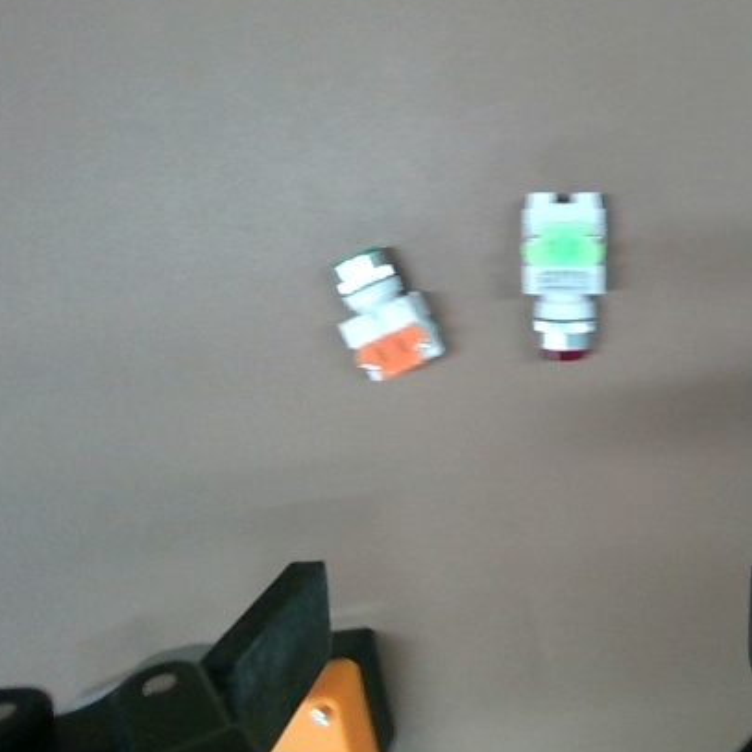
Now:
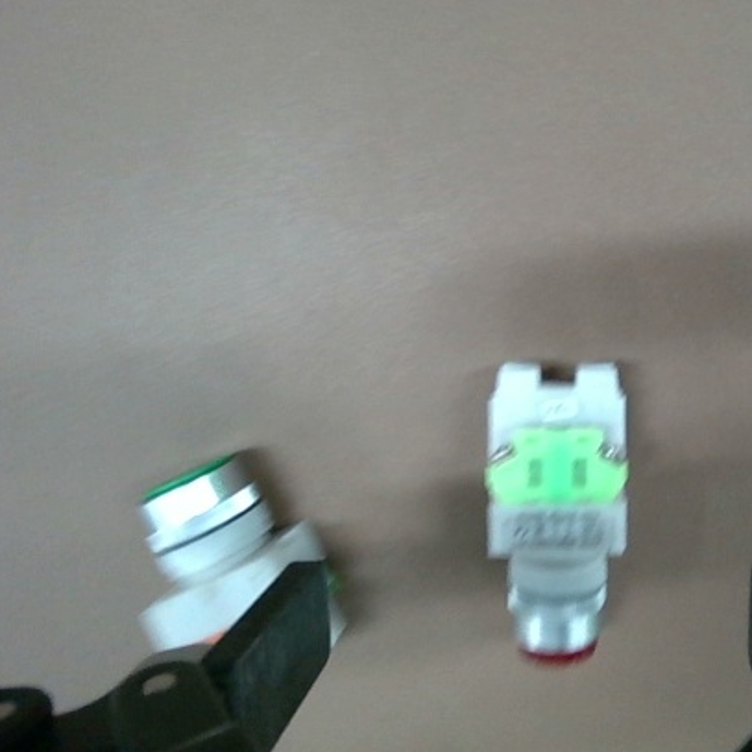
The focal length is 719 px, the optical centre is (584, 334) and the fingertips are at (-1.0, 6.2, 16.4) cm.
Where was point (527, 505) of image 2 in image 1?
[546, 266]
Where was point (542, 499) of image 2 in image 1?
[554, 263]
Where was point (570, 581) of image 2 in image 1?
[572, 310]
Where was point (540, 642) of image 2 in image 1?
[553, 346]
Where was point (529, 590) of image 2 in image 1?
[547, 315]
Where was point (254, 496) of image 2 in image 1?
[392, 271]
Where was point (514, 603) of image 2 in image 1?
[538, 323]
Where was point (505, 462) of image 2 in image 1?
[533, 242]
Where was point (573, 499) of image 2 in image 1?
[572, 263]
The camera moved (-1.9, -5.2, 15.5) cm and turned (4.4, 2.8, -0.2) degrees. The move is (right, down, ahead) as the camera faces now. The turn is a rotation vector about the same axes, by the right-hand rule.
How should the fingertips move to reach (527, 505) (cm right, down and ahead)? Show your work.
Same point in image 1: (546, 266)
Lens distortion: small
Without the rotation = (546, 266) rotated by (-4.4, -2.8, 0.2) degrees = (511, 321)
Parallax in y = 321 - 505 = -184 px
Pixels from centre = 321 - 334 = -13 px
Depth = (focal length · move down - pixels from centre · move ahead) / parallax = (719 · (-5.2) - (-13) · 15.5) / (-184) = (-3738.8 - (-201.5)) / (-184) = -3537.3 / (-184) = 19.2 cm
Right of the camera = (x - centre x) · depth / focal length = (527 - 584) · 19.2 / 719 = -1.5 cm
Down from the camera = (y - centre y) · depth / focal length = (505 - 334) · 19.2 / 719 = 4.6 cm
From the fingertips = (right, down, depth) - fingertips = (-1.5, 4.6, 19.2) - (-1.0, 6.2, 16.4) = (-0.5, -1.6, 2.8) cm
Would closing now pinch that exact spot? no
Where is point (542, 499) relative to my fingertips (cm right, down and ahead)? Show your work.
Same point in image 1: (554, 263)
Lens distortion: small
Without the rotation = (554, 263) rotated by (-4.4, -2.8, 0.2) degrees = (519, 318)
Parallax in y = 318 - 499 = -181 px
Pixels from centre = 318 - 334 = -16 px
Depth = (focal length · move down - pixels from centre · move ahead) / parallax = (719 · (-5.2) - (-16) · 15.5) / (-181) = (-3738.8 - (-248)) / (-181) = -3490.8 / (-181) = 19.3 cm
Right of the camera = (x - centre x) · depth / focal length = (542 - 584) · 19.3 / 719 = -1.1 cm
Down from the camera = (y - centre y) · depth / focal length = (499 - 334) · 19.3 / 719 = 4.4 cm
From the fingertips = (right, down, depth) - fingertips = (-1.1, 4.4, 19.3) - (-1.0, 6.2, 16.4) = (-0.1, -1.8, 2.9) cm
Would closing now pinch that exact spot? no
